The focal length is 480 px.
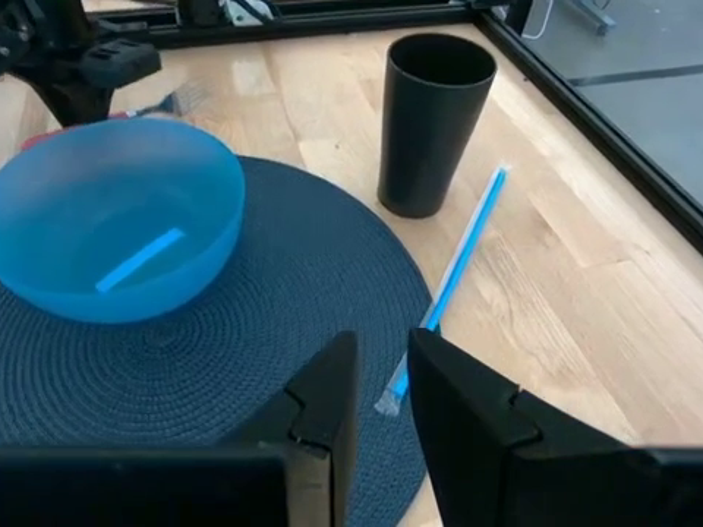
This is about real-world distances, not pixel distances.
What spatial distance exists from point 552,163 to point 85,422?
453mm

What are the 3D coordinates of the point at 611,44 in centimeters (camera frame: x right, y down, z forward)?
(135.4, -114.4, 251.7)

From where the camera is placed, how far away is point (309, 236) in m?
0.383

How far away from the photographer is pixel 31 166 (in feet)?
1.048

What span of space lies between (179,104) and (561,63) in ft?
7.772

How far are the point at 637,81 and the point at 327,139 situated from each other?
94.70 inches

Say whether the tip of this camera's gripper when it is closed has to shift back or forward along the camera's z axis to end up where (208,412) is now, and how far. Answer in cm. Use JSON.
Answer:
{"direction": "forward", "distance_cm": 17.6}

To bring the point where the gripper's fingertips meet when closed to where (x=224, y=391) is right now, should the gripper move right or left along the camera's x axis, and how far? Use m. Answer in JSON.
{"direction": "left", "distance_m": 0.086}

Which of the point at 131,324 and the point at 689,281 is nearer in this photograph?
the point at 131,324

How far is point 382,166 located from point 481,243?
104 mm

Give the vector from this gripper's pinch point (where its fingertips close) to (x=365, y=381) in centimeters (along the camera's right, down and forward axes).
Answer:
(0.2, 5.7, 19.6)

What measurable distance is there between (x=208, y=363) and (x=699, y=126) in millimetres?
2471

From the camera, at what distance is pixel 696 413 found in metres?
0.316

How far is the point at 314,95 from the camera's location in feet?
1.705

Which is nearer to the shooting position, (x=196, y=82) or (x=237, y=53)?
(x=196, y=82)

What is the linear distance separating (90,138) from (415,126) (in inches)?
9.28

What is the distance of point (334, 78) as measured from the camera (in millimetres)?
544

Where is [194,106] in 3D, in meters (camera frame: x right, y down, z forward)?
(-0.166, -0.165, 0.491)

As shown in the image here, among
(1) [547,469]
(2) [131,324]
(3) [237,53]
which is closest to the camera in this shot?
(1) [547,469]

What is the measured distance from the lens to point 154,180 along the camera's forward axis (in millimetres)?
374

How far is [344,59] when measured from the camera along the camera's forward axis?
1.885 ft

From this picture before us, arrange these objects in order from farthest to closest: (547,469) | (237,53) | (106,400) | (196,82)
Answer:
(237,53) > (196,82) > (106,400) > (547,469)

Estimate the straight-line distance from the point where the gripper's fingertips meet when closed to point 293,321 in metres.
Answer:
0.228

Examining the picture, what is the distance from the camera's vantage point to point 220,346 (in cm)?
31.5

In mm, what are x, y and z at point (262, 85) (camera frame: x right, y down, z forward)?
(-100, -198, 525)

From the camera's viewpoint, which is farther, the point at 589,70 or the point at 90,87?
the point at 589,70

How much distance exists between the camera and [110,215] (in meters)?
0.368
